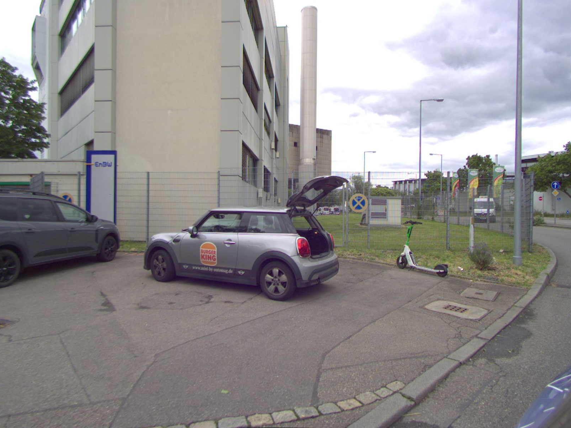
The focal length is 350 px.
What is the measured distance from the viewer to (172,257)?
653 cm

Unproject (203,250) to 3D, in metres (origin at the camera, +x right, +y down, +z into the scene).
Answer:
(-1.43, 0.62, 6.13)

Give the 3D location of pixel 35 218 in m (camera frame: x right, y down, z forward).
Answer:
(-4.86, 0.09, 6.75)

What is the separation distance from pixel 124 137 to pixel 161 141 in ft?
5.11

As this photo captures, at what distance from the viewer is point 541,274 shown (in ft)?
25.6

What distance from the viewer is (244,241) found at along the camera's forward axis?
5.75 m

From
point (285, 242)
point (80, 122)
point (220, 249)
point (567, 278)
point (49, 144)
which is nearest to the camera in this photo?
point (285, 242)

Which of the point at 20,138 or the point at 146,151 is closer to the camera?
the point at 146,151

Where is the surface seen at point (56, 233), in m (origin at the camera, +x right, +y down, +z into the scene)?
(-4.63, 0.38, 7.02)

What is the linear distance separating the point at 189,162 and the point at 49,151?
1339 cm

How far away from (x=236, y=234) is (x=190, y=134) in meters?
8.98

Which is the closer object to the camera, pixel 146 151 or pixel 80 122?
pixel 146 151

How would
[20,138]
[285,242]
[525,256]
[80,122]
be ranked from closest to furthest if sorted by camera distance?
1. [285,242]
2. [525,256]
3. [80,122]
4. [20,138]

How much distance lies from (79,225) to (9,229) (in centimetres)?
173

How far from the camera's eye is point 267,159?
82.6ft

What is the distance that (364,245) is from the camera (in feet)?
39.9

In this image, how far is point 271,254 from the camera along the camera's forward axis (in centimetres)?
550

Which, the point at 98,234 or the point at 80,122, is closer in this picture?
the point at 98,234

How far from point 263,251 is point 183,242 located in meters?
1.62

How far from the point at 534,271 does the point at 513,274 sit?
64 centimetres

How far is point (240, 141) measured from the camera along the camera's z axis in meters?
15.1

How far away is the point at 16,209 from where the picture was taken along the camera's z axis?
6270mm

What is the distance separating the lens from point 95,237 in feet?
27.0
